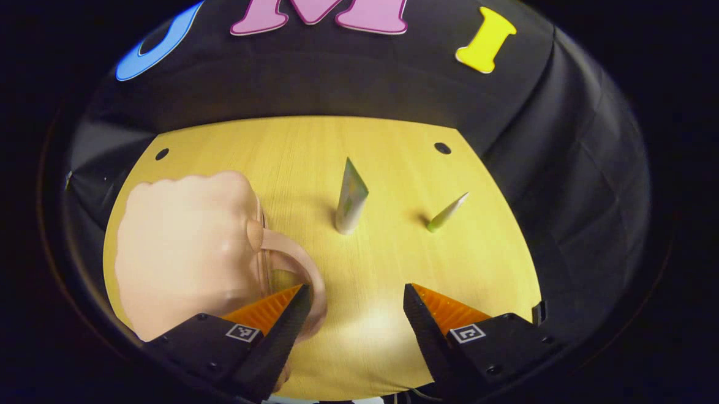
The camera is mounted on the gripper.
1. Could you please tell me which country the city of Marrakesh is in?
Marrakesh is in Morocco.
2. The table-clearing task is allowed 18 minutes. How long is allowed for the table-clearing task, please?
The table-clearing task is allowed 18 minutes.
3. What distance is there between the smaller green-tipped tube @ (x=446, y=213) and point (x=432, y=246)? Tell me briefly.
Straight line: 80 mm.
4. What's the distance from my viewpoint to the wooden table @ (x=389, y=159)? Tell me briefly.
That's 436 mm.
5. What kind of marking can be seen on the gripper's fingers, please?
Small black-and-white square markers
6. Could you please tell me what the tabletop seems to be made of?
The tabletop seems to be made of light-coloured wood.
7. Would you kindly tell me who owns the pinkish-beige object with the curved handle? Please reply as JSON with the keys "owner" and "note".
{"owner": null, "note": "The photo does not show who owns it."}
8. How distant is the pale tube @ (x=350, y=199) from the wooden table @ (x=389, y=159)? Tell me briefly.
About 235 mm.
